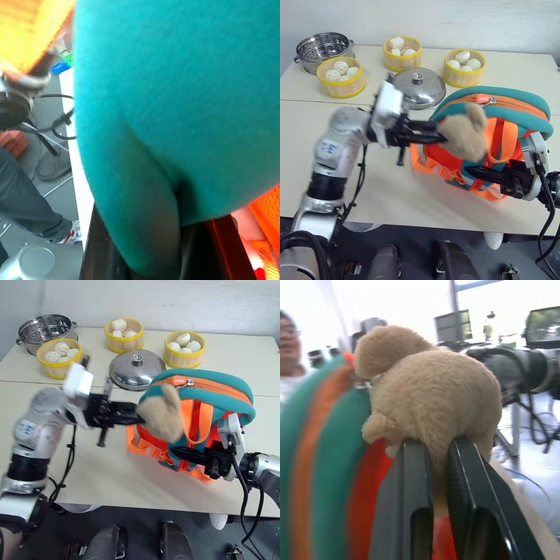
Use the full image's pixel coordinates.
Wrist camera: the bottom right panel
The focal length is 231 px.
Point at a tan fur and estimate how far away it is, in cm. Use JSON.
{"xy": [441, 390], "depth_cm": 8.5}
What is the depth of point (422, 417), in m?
0.082
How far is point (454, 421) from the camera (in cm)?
8.4
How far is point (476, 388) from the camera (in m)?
0.091
